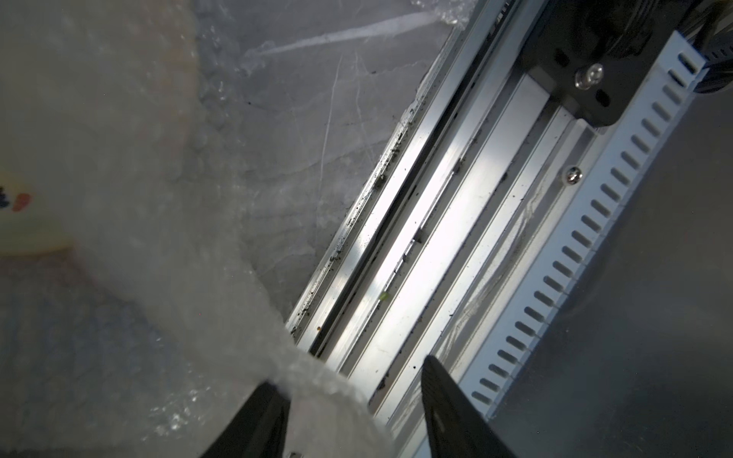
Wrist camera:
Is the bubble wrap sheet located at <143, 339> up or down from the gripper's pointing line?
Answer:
down
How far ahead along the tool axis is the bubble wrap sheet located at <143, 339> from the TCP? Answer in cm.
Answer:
approximately 3.3 cm
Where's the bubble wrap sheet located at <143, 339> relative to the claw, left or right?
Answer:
left
